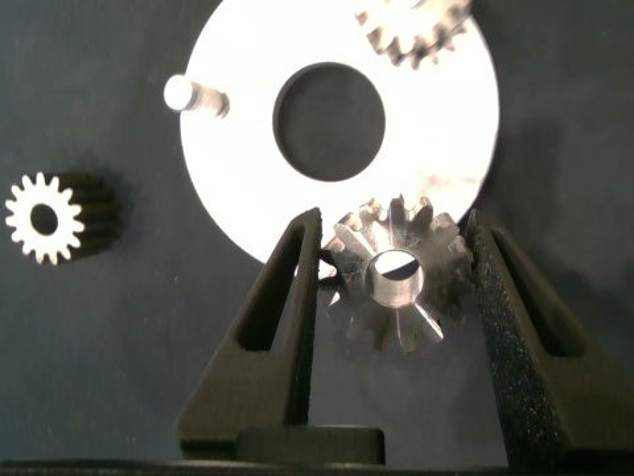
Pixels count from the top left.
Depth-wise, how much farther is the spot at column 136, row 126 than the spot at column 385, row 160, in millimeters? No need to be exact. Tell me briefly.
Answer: Roughly 36 millimeters farther from the camera.
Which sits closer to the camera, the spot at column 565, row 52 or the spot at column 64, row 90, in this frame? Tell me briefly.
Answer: Should be the spot at column 565, row 52.
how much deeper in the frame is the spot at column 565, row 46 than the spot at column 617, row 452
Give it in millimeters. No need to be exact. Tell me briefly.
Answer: Around 101 millimeters, I think.
